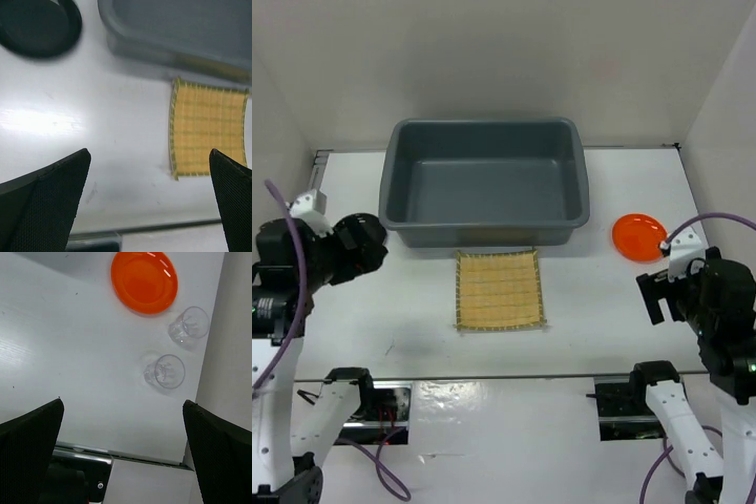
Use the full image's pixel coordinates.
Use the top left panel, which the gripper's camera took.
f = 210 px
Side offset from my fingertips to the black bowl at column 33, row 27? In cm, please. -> 21.1 cm left
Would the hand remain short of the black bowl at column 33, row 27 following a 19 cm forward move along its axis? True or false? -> true
